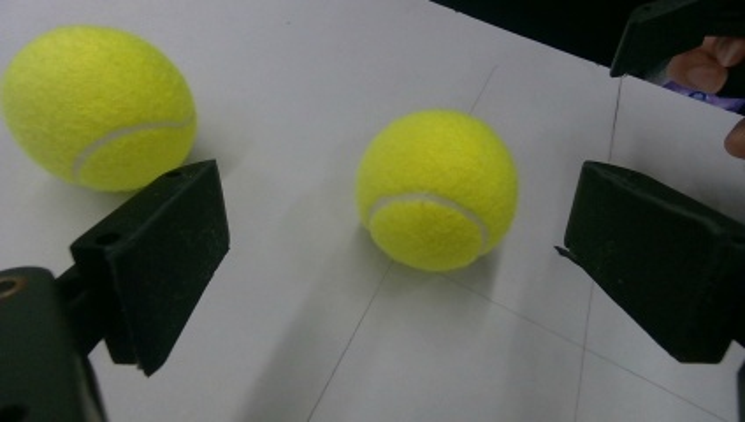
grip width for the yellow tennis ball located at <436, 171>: 6 cm.
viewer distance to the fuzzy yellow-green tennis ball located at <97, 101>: 13 cm.
